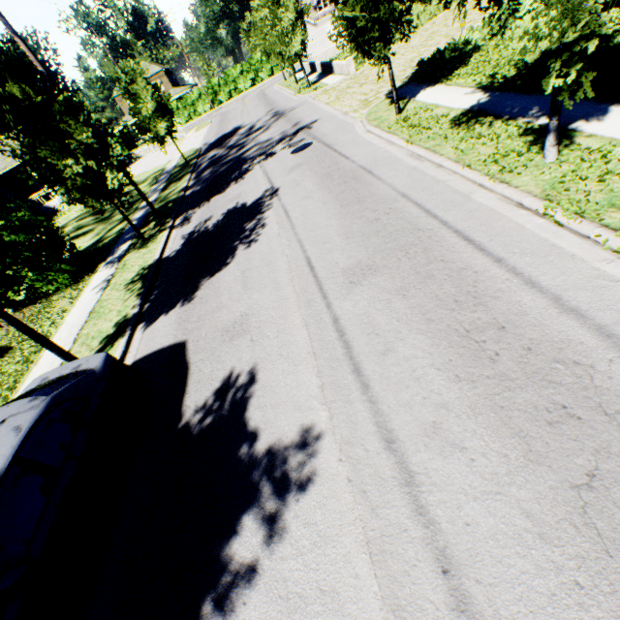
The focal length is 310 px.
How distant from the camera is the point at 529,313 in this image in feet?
13.2

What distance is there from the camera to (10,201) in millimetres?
28781

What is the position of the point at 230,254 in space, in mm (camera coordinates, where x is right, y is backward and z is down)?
(-2306, -8945, -1607)

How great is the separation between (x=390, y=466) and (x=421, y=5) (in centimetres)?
1241

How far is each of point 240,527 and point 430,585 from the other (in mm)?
2064

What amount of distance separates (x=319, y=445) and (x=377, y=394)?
98cm

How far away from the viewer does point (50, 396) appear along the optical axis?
4324 millimetres

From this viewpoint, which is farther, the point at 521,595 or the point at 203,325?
the point at 203,325

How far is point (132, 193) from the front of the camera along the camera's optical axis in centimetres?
2320

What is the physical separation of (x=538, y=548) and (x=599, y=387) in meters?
1.71

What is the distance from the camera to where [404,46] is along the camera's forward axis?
1952cm

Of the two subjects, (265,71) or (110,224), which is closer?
(110,224)

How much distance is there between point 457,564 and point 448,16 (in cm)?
2678

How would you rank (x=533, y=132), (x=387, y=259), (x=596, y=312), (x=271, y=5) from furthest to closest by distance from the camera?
1. (x=271, y=5)
2. (x=533, y=132)
3. (x=387, y=259)
4. (x=596, y=312)

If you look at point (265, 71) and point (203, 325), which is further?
point (265, 71)

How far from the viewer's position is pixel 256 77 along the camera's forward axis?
158 feet

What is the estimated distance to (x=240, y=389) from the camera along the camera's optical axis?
5086 mm

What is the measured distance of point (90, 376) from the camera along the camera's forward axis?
493 centimetres

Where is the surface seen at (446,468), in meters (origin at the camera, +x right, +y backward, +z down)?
(1.40, -3.19, 1.63)

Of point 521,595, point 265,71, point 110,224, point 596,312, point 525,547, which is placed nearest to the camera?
point 521,595

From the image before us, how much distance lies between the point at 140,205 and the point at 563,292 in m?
20.6

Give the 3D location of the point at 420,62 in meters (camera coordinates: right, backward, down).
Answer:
(4.65, -12.98, -10.37)

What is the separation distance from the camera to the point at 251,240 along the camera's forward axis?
29.6 ft
